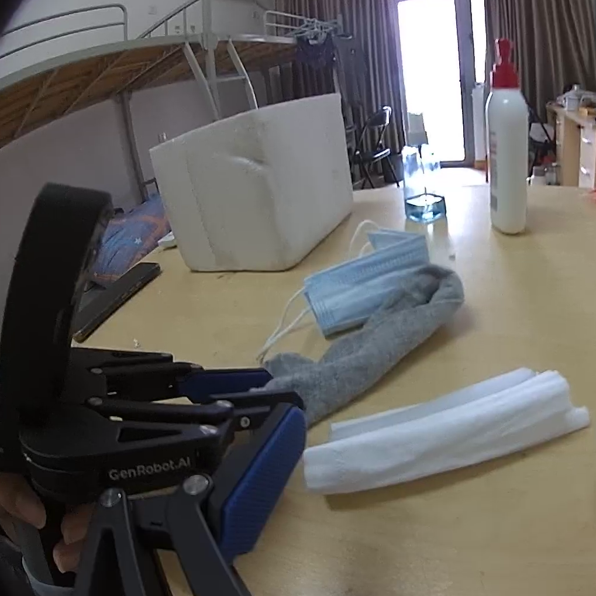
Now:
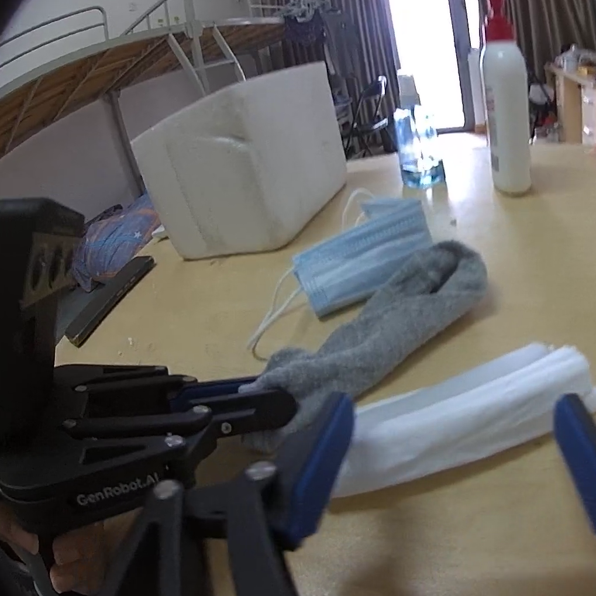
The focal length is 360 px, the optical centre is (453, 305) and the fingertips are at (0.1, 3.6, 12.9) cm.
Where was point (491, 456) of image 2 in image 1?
[479, 463]
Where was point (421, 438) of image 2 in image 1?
[420, 442]
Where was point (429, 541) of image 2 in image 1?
[421, 537]
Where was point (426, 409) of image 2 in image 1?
[425, 418]
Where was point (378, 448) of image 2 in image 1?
[379, 450]
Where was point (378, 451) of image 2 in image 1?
[379, 452]
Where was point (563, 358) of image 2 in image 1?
[546, 380]
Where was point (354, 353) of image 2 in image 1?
[349, 358]
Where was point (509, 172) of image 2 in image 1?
[507, 213]
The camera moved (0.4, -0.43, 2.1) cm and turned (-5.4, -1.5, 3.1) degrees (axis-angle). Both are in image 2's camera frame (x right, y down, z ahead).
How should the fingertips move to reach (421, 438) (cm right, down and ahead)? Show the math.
Same point in image 1: (420, 442)
Lens distortion: small
Corrected for the turn = (420, 442) rotated by (5.4, 1.5, -3.1) degrees = (437, 405)
Disparity in y = 405 − 438 = -33 px
Pixels from centre = 405 − 305 = 100 px
Depth = (focal length × move down − pixels from centre × move ahead) / disparity = (360 × (-0.43) − 100 × 2.1) / (-33) = (-154.8 − 210) / (-33) = -364.8 / (-33) = 11.1 cm
Right of the camera ≈ -1.0 cm
Down from the camera ≈ 4.3 cm
From the fingertips = (right, down, depth) − fingertips = (-1.0, 4.3, 11.1) − (0.1, 3.6, 12.9) = (-1.1, 0.7, -1.8) cm
Would closing now pinch that exact spot? yes
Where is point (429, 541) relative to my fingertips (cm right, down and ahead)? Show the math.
Same point in image 1: (421, 537)
Lens distortion: significant, but it mostly cancels in the depth
Corrected for the turn = (421, 537) rotated by (5.4, 1.5, -3.1) degrees = (443, 492)
Disparity in y = 492 − 541 = -49 px
Pixels from centre = 492 − 305 = 187 px
Depth = (focal length × move down − pixels from centre × move ahead) / disparity = (360 × (-0.43) − 187 × 2.1) / (-49) = (-154.8 − 392.7) / (-49) = -547.5 / (-49) = 11.2 cm
Right of the camera ≈ -0.9 cm
Down from the camera ≈ 8.7 cm
From the fingertips = (right, down, depth) − fingertips = (-0.9, 8.7, 11.2) − (0.1, 3.6, 12.9) = (-1.0, 5.1, -1.7) cm
Would closing now pinch that exact spot? no
